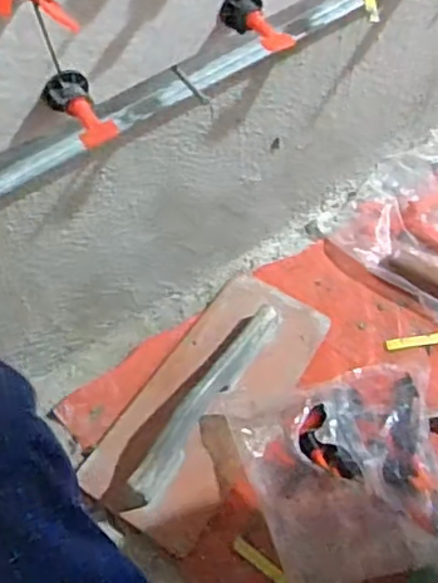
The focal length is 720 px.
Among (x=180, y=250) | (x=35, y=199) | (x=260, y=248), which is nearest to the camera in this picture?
(x=35, y=199)

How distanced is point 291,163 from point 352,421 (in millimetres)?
293

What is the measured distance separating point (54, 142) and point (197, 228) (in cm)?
24.8

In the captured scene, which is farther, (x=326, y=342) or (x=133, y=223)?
(x=326, y=342)

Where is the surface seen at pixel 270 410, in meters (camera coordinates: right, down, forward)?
(0.056, 0.128, 0.773)

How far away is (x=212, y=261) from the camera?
0.863 metres

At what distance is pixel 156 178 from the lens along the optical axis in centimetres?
69.4

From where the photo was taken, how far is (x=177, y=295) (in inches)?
33.96

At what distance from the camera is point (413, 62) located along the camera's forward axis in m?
0.791

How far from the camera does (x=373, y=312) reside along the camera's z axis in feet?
2.823

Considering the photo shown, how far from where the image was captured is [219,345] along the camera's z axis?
838mm

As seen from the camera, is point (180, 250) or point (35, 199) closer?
point (35, 199)

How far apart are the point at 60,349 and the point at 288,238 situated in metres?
0.310

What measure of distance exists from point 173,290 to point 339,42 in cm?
33.6

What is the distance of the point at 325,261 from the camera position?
0.891 m

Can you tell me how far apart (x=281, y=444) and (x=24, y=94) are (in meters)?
0.434

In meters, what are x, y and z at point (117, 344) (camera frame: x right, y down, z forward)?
(-0.119, 0.062, 0.861)

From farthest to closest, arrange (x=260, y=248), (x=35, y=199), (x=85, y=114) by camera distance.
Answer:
1. (x=260, y=248)
2. (x=35, y=199)
3. (x=85, y=114)

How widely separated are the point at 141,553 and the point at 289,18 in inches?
21.39

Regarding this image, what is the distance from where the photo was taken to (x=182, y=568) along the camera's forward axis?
0.748 meters

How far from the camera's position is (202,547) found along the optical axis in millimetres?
749

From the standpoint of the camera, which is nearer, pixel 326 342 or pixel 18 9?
pixel 18 9

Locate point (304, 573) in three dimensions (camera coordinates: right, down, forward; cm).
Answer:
(8.5, 28.0, 71.0)
